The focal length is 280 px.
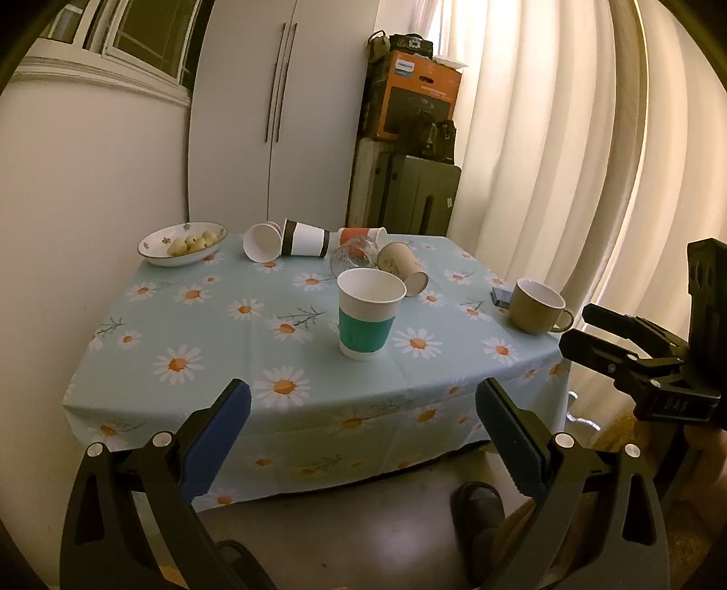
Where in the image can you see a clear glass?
(354,257)

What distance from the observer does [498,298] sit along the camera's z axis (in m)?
0.496

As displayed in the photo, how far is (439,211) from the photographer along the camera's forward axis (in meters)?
1.350

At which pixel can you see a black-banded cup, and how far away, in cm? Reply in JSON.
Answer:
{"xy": [305, 238], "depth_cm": 51.4}

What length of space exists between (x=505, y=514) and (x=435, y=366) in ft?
1.770

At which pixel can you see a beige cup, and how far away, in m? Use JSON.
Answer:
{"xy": [401, 267], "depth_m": 0.458}

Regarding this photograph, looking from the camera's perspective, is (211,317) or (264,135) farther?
(264,135)

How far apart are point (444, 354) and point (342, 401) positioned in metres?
0.155

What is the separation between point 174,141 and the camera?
102.1 centimetres

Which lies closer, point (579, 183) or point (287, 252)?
point (287, 252)

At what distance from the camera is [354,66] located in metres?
1.208

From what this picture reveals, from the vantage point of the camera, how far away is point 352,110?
4.509ft

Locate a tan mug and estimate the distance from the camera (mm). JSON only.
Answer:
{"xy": [536, 312], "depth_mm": 392}

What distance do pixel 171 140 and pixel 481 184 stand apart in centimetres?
158.4

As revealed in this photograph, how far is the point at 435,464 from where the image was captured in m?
0.615

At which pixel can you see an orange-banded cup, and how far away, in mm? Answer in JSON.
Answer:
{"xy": [361, 234], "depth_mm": 538}

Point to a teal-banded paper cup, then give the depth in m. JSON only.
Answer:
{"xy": [368, 313], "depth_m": 0.282}

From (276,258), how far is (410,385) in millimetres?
364

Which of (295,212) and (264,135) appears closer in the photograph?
(264,135)

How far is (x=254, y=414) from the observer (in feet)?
0.795

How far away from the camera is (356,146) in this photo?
5.025 ft

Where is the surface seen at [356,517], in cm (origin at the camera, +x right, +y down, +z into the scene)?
(-1.8, 46.3, 47.9)

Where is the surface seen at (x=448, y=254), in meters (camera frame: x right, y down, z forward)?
(0.216, -0.127, 0.691)
